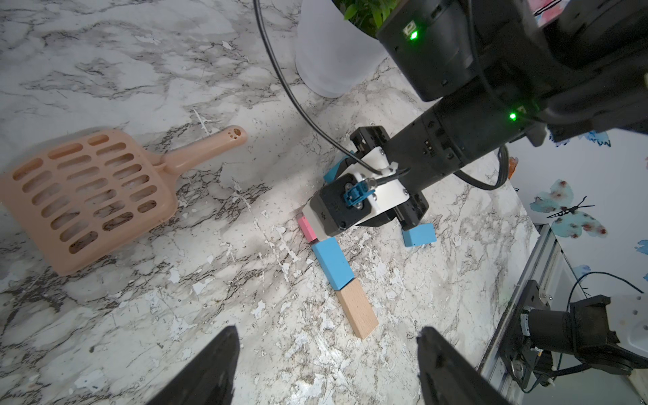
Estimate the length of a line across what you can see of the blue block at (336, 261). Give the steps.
True span ≈ 3.1 cm
Opposite edges: (322, 269), (345, 257)
Span in pixels = √((345 − 322)² + (269 − 257)²) = 26 px
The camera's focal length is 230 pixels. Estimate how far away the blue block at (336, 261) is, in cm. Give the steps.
Distance = focal length × true span / span in pixels = 230 × 3.1 / 26 = 27.4 cm
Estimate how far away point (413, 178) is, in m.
0.19
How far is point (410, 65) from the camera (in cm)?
13.5
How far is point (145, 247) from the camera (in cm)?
20.6
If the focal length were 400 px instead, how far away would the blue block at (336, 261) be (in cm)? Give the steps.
Distance = focal length × true span / span in pixels = 400 × 3.1 / 26 = 47.7 cm
